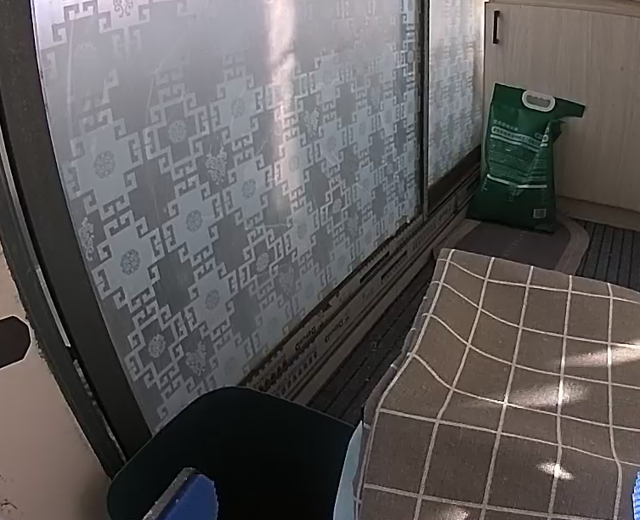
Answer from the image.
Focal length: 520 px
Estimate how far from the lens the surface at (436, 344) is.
30.7 cm
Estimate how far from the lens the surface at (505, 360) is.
31.5 cm
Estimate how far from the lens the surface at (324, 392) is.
95.1 cm
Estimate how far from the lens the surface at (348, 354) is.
104.5 cm
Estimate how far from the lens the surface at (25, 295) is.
44.3 cm
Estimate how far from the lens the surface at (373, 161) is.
104.1 cm
